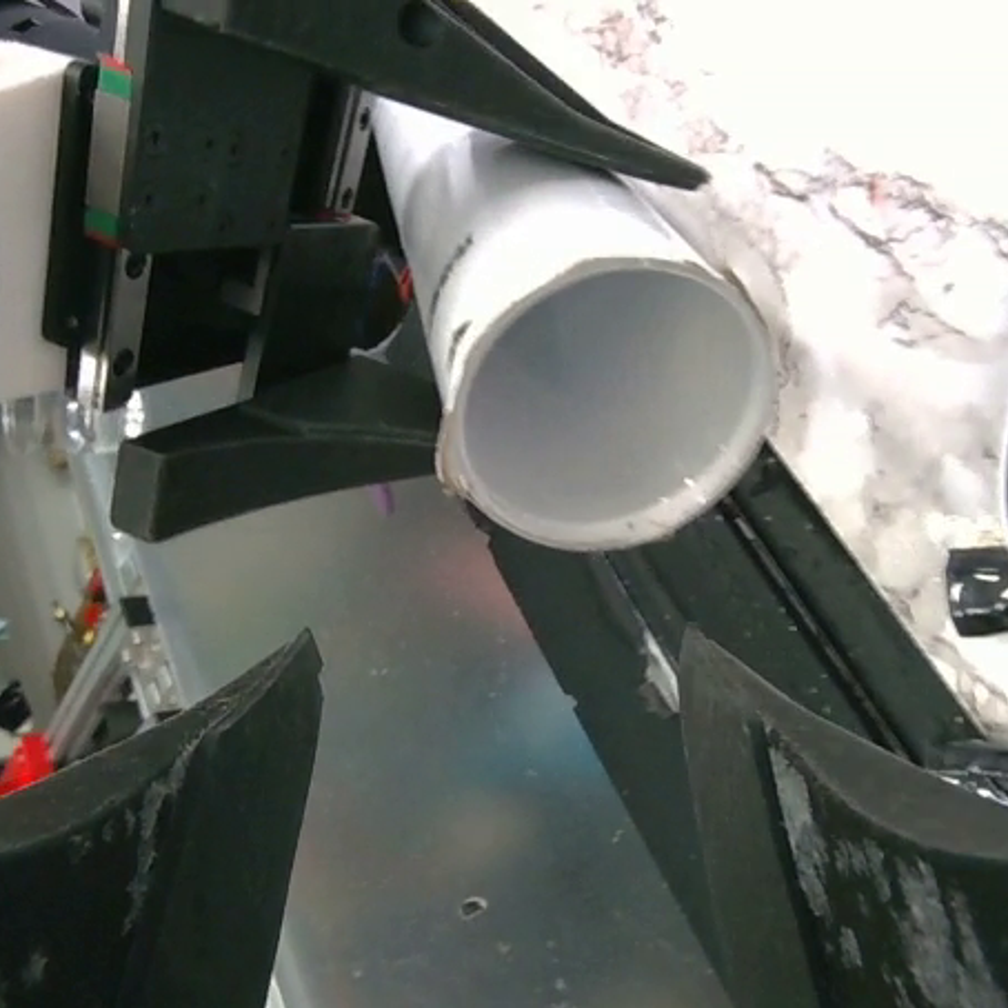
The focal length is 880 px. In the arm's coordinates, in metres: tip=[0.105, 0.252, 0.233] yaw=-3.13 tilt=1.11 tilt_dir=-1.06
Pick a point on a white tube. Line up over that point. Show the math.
White tube: pixel (605, 367)
Spot straight below the gripper: (949, 600)
Error right in the picture ≈ -0.008 m
Error up in the picture ≈ 0.056 m
Picture right, in the arm's axes = (cos(yaw), sin(yaw)) = (cos(-3.13), sin(-3.13)) = (-1.000, -0.012)
Picture up, in the arm's axes = (-sin(yaw), cos(yaw)) = (0.012, -1.000)
Move = error right · picture right + error up · picture up = -0.008 · (-1.000, -0.012) + 0.056 · (0.012, -1.000) = (0.009, -0.056) m
Goal = tip + move = (0.105, 0.252) + (0.009, -0.056) = (0.114, 0.196) m
Length of the move = √(0.009² + (-0.056)²) = 0.057 m
Lined up before moving (within 0.02 m)? 0.057 ≥ 0.02, so no
